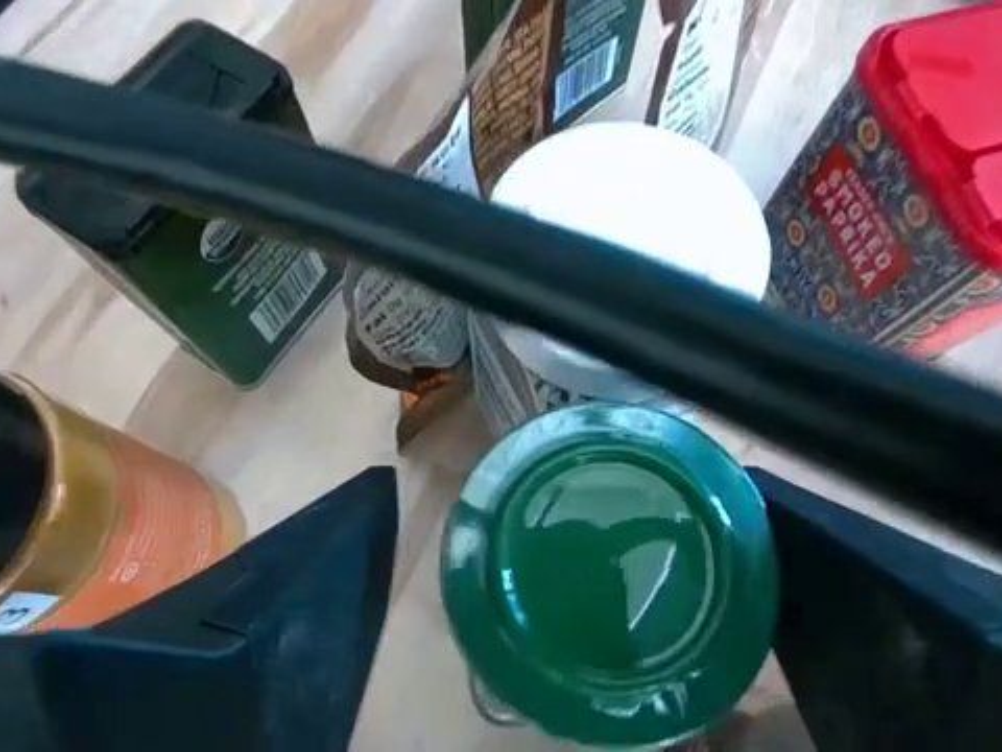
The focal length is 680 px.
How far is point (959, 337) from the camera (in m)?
0.182
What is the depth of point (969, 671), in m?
0.059
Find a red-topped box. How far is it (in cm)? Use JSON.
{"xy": [963, 178], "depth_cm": 14.1}
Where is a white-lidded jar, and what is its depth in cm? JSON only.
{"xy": [629, 209], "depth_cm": 10.6}
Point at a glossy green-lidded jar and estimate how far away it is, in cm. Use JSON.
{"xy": [612, 548], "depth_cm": 8.6}
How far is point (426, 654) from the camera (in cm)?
18.3
